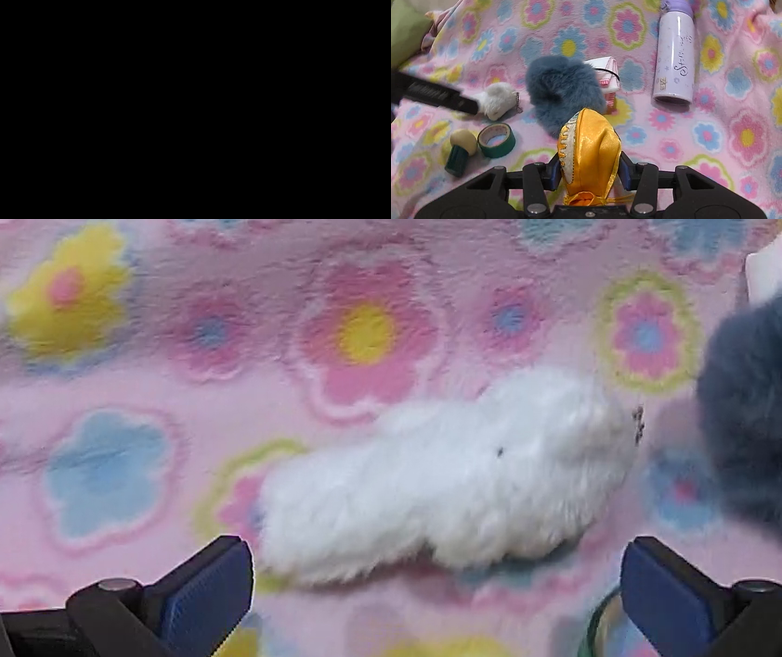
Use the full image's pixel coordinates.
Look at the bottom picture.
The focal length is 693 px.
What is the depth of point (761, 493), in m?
0.207
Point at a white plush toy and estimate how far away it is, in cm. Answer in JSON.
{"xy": [455, 478], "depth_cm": 18.6}
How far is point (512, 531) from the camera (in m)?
0.187
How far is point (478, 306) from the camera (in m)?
0.265
